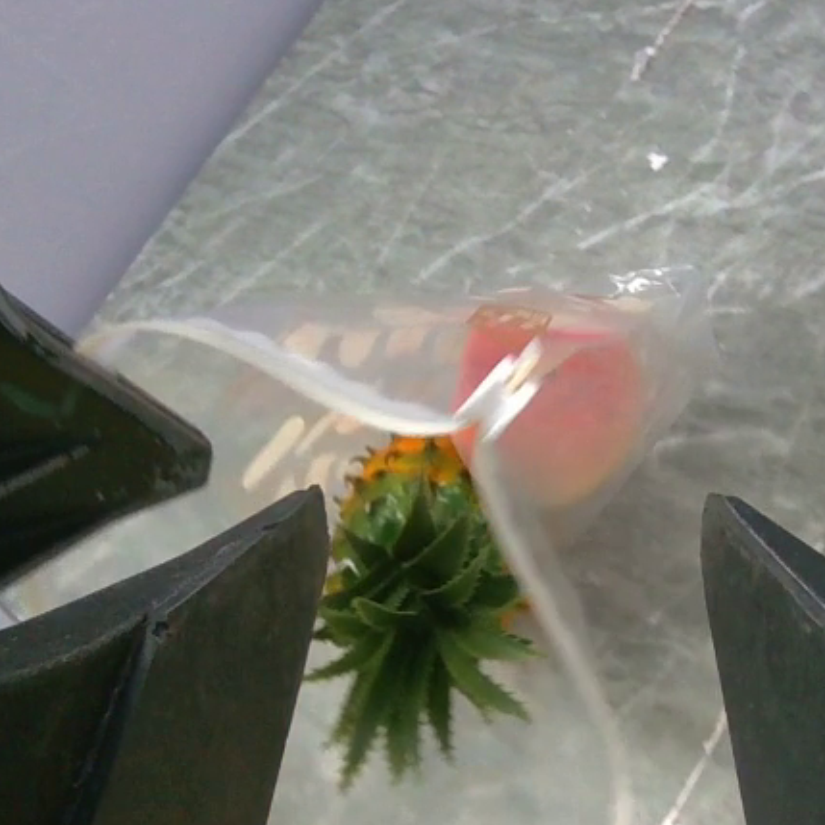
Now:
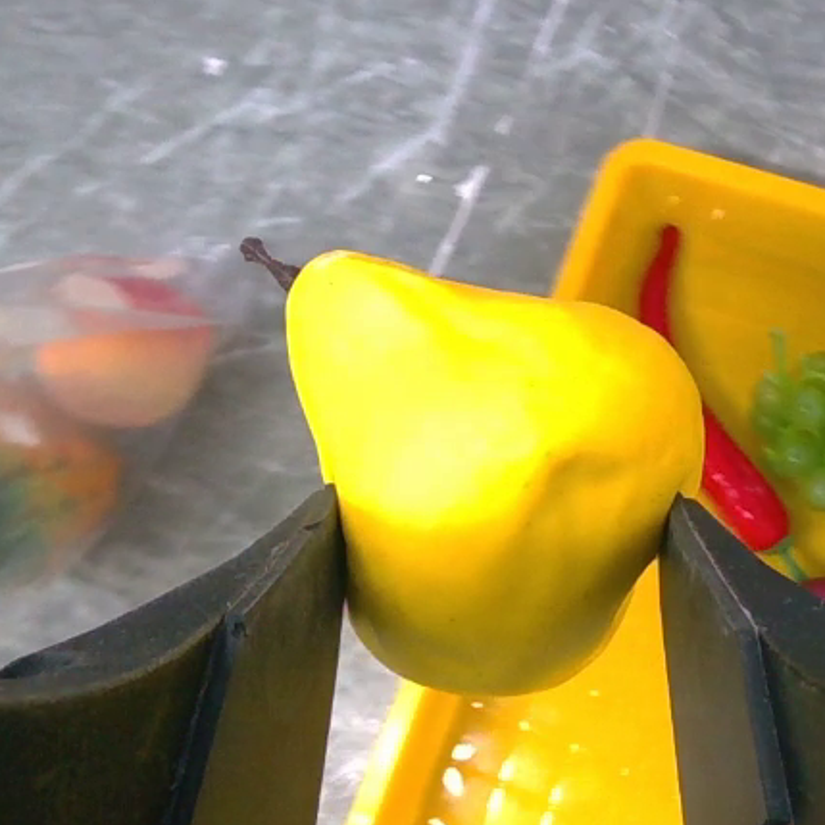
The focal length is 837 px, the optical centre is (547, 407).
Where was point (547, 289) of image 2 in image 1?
out of view
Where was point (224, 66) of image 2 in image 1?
[667, 162]
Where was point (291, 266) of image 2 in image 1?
[739, 355]
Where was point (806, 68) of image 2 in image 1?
out of view
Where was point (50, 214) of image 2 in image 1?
[477, 291]
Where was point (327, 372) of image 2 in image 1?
moved
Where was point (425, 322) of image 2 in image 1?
moved
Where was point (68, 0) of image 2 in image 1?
[510, 103]
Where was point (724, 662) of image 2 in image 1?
on the gripper
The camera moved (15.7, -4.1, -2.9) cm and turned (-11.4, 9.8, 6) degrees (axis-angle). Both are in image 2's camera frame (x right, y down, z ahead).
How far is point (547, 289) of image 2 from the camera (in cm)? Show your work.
Match in image 1: out of view, so can't triangulate
Depth ≈ 42.7 cm
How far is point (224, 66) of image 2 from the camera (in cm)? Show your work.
Match in image 1: (667, 162)
Lens distortion: small
Without the rotation = (667, 162) rotated by (11.4, -9.8, -6) degrees = (489, -35)
Shift in x = 489 - 224 = 265 px
Pixels from centre = 489 - 547 = -58 px
Depth = (focal length × move right - pixels from centre × move ahead) / shift = (837 × 15.7 - (-58) × (-2.9)) / 265 = (13140.9 - 168.2) / 265 = 12972.7 / 265 = 49.0 cm
